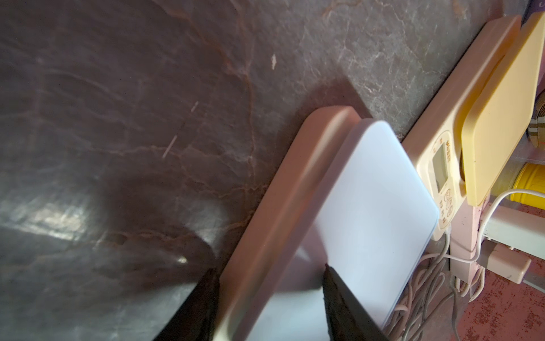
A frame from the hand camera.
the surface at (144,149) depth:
72 millimetres
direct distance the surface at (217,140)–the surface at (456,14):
211 millimetres
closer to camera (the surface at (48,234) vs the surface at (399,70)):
the surface at (48,234)
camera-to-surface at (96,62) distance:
60 millimetres
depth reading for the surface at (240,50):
80 millimetres
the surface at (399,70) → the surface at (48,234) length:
198 millimetres
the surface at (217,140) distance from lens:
85 millimetres
